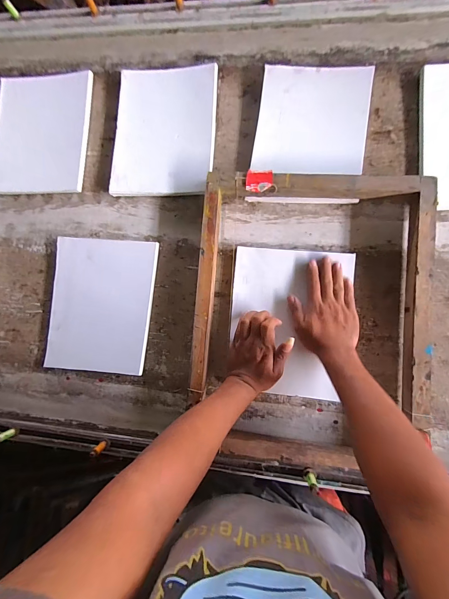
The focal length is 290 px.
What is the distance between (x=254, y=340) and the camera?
510mm

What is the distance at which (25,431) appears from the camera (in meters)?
0.563

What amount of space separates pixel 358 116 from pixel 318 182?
15.9cm

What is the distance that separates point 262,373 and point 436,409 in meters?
0.311

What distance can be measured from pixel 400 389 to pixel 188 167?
0.577 m

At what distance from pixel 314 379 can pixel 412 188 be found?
1.215ft

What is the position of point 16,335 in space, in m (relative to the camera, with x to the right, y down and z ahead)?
(-0.443, 0.077, 0.626)

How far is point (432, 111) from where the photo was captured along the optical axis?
554mm

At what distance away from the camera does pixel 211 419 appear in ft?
1.363

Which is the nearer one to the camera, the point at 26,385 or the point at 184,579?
the point at 184,579

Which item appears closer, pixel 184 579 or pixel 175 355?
pixel 184 579

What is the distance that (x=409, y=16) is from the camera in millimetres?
561

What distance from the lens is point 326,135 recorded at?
56.9 cm

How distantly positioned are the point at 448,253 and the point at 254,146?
413mm

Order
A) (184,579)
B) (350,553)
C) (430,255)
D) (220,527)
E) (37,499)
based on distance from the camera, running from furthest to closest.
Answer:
1. (37,499)
2. (430,255)
3. (350,553)
4. (220,527)
5. (184,579)

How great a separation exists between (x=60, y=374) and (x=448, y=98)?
36.12 inches

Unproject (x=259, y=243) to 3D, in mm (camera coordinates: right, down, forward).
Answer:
(69, -110, 582)

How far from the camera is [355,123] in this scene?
1.815 ft

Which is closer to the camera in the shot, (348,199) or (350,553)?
(350,553)

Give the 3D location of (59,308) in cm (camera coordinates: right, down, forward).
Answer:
(-33.8, 1.8, 60.4)

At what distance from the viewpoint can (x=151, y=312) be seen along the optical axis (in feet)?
1.955

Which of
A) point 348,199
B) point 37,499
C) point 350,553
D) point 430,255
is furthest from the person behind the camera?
point 37,499

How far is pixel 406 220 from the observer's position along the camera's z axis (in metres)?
0.540
